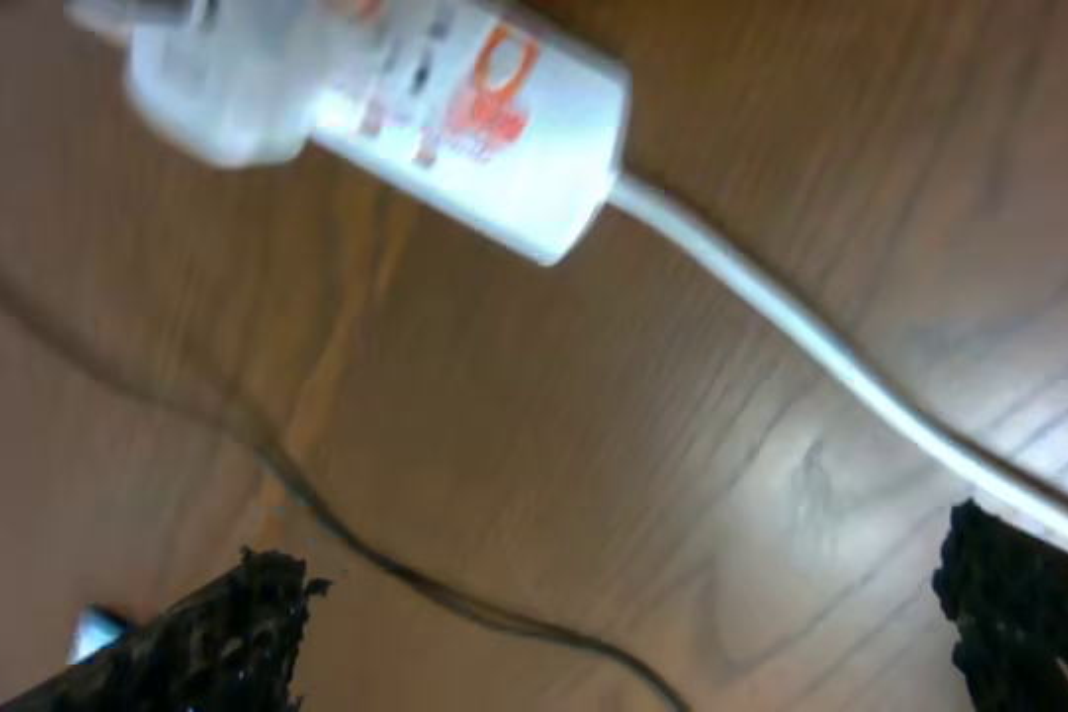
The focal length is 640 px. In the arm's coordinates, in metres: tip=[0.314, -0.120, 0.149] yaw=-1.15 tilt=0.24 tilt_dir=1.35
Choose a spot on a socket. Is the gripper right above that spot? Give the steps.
Socket: pixel (426, 99)
Spot straight below the gripper: (679, 328)
Gap right in the picture ~ -0.082 m
Gap up in the picture ~ 0.081 m
Picture right, in the arm's axes = (cos(yaw), sin(yaw)) = (cos(-1.15), sin(-1.15)) = (0.408, -0.913)
Picture up, in the arm's axes = (-sin(yaw), cos(yaw)) = (0.913, 0.408)
Move = gap right * picture right + gap up * picture up = -0.082 * (0.408, -0.913) + 0.081 * (0.913, 0.408) = (0.040, 0.108) m
Target = tip + move = (0.314, -0.120) + (0.040, 0.108) = (0.354, -0.012) m
Distance to move = sqrt(0.040**2 + 0.108**2) = 0.115 m
Lined up (within 0.02 m)? 0.115 >= 0.02, so no
